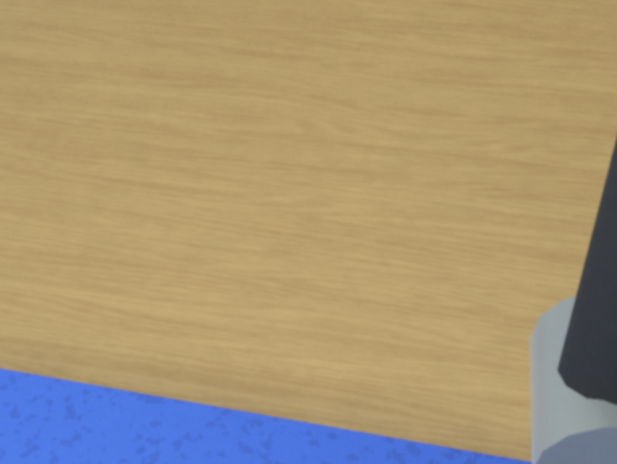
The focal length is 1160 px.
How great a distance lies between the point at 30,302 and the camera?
189.8 cm

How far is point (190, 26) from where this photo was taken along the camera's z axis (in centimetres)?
242.8

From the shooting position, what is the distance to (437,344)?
175.6cm

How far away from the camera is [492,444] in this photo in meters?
1.617

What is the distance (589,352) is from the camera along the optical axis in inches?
18.93

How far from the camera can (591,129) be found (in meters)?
2.080
